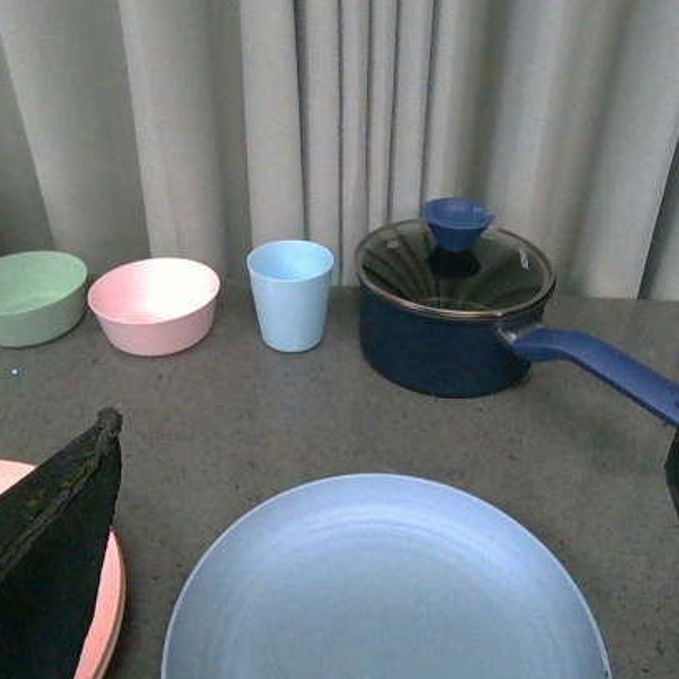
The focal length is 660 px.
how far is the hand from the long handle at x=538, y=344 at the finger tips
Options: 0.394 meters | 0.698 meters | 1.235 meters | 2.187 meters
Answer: 0.394 meters
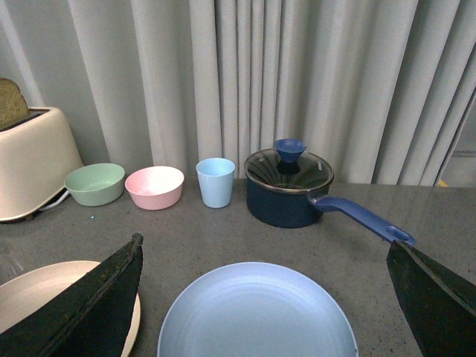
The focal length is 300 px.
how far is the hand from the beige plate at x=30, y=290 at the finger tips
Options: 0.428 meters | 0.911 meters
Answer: 0.428 meters
